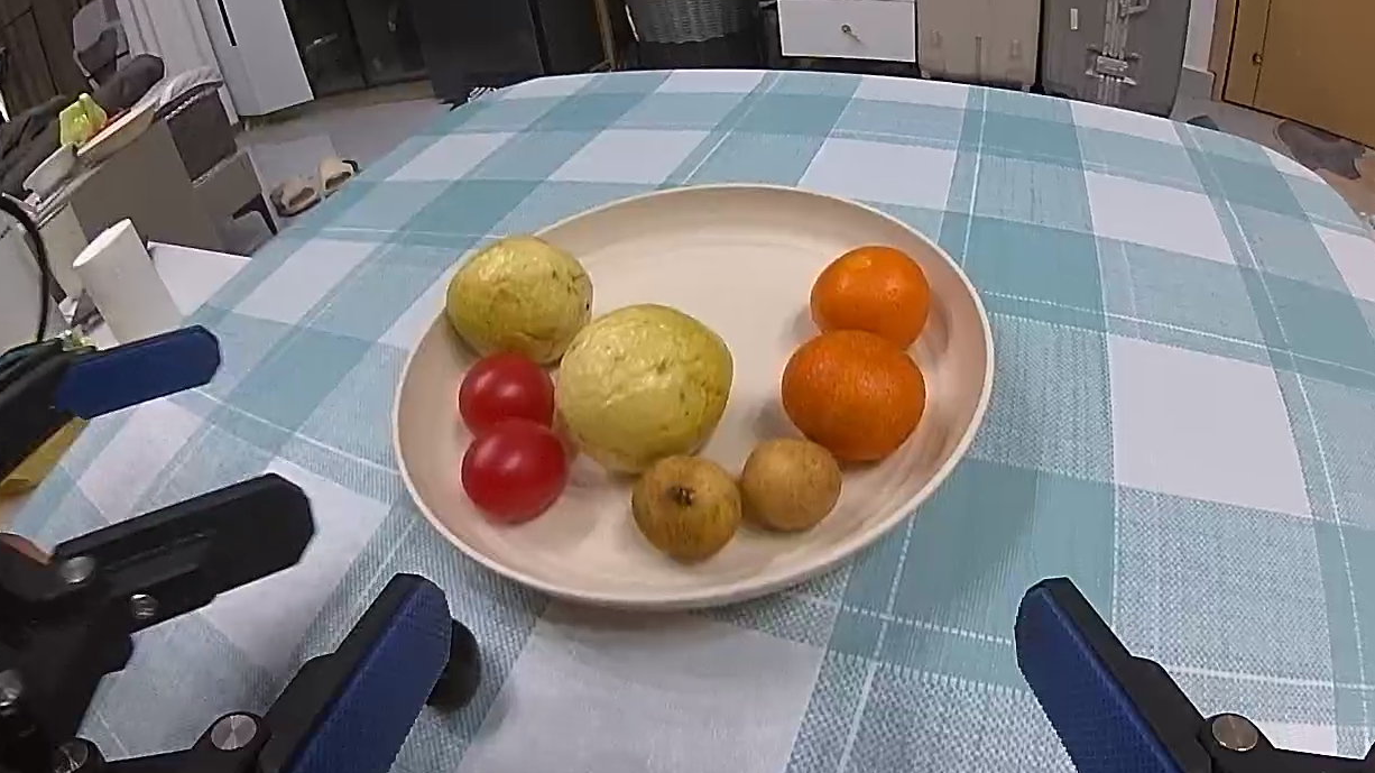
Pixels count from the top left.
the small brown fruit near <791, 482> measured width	1.1 inches.
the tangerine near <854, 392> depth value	8.0 inches.
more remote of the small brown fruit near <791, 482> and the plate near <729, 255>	The plate.
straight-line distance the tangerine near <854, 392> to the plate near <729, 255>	5.3 inches.
